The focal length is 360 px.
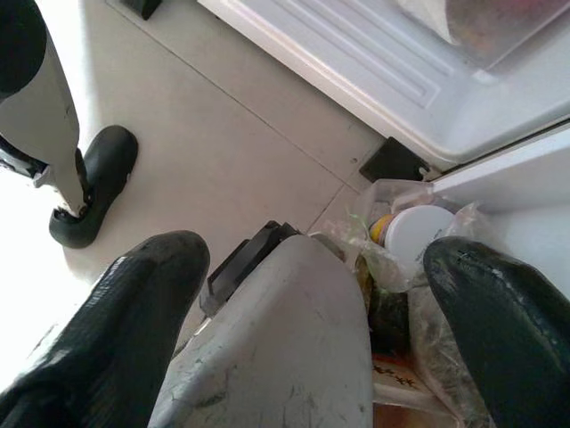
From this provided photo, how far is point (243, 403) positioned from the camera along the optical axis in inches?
3.47

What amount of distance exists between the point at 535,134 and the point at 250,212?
0.365 m

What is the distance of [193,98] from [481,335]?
54.9 cm

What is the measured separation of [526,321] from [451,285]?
0.024 meters

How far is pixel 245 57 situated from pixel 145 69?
0.513 ft

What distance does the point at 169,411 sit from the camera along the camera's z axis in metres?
0.080

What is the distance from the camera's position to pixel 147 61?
1.823ft

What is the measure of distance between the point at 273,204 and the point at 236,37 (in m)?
0.269

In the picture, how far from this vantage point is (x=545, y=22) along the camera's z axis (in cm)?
36.1

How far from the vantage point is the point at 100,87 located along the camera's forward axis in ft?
1.811

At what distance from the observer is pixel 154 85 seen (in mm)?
554

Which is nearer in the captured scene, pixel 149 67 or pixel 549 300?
pixel 549 300

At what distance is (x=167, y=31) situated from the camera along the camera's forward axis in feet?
1.831

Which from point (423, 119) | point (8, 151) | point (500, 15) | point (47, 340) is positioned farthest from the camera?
point (423, 119)

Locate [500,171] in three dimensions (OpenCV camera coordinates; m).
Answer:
(0.176, -0.032, 0.293)

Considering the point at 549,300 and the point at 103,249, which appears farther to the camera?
the point at 103,249

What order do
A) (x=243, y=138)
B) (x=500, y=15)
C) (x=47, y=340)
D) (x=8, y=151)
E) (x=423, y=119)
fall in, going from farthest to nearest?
(x=243, y=138)
(x=423, y=119)
(x=500, y=15)
(x=8, y=151)
(x=47, y=340)

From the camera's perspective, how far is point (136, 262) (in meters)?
0.073

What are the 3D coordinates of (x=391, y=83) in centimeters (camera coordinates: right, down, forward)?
(13.7, -16.6, 46.5)

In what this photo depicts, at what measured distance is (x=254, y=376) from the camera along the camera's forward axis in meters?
0.096

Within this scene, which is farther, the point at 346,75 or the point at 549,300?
the point at 346,75

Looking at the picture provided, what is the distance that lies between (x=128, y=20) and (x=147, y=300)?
62.4 centimetres

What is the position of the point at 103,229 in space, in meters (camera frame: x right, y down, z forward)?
(-0.277, 0.029, 0.543)
